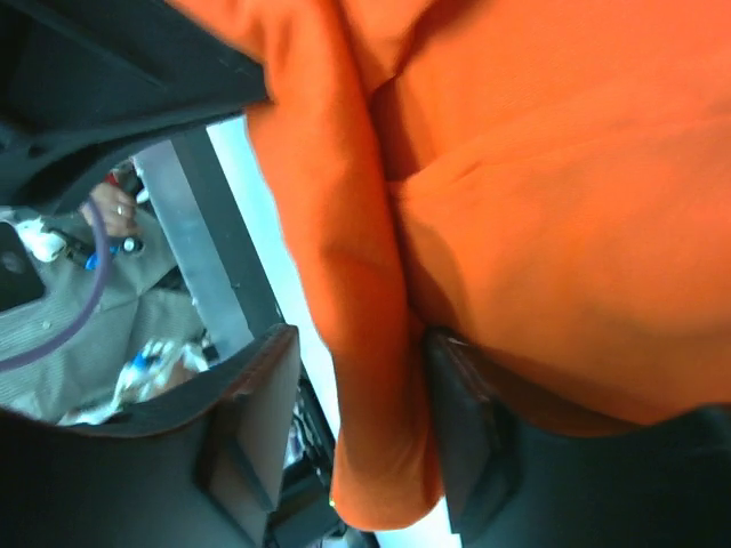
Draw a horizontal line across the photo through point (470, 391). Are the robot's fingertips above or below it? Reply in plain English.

In the photo, the robot's fingertips are above point (470, 391).

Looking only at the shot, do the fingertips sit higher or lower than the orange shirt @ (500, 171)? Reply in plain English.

The fingertips are lower in the shot.

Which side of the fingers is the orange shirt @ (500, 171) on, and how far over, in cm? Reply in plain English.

In the left-right direction, the orange shirt @ (500, 171) is displaced from the claw by 3.3 cm to the right.

